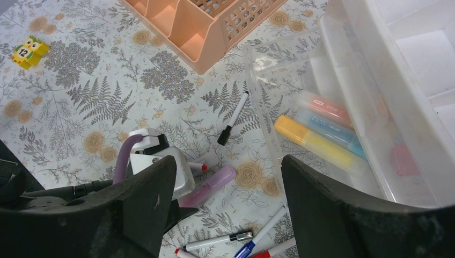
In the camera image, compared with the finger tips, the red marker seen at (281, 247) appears lower.
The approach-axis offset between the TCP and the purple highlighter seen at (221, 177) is 93 mm.
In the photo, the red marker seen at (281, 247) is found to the right of the gripper.
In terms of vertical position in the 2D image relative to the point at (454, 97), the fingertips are further down.
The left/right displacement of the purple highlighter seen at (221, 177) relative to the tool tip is 11 mm to the left.
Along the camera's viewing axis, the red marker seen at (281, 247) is 324 mm out.
